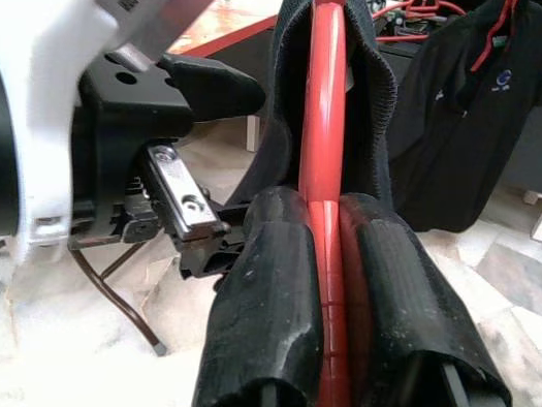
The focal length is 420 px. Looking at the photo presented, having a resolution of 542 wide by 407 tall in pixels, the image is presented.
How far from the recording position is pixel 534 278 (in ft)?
3.903

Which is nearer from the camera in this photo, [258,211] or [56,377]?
[258,211]

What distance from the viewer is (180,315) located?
1.033 m

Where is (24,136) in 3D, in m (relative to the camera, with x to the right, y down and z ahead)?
(-0.057, -0.015, 0.097)

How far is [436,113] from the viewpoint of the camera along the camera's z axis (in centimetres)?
96.7

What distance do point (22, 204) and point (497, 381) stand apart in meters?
0.108

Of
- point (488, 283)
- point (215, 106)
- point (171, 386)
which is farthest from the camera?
point (488, 283)

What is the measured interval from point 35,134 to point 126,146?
2.3 cm

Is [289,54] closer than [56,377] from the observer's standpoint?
Yes

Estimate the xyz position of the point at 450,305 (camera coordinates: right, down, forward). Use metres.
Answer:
(0.027, 0.015, 0.062)

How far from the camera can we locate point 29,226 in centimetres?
10.5

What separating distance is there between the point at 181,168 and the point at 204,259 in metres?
0.032

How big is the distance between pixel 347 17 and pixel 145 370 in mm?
964

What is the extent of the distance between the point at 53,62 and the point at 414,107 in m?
0.917

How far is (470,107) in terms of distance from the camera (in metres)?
0.976

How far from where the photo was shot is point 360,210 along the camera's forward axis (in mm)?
84

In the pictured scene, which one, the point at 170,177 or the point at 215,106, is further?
the point at 215,106

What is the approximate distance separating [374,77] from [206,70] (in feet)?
0.274

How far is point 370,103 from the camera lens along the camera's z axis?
119mm

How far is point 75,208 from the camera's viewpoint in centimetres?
11.3

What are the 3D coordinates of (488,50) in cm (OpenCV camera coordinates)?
(46.5, -32.7, 88.9)

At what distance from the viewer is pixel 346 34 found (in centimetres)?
11.1

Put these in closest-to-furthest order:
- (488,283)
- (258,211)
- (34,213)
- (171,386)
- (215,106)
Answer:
(258,211), (34,213), (215,106), (171,386), (488,283)
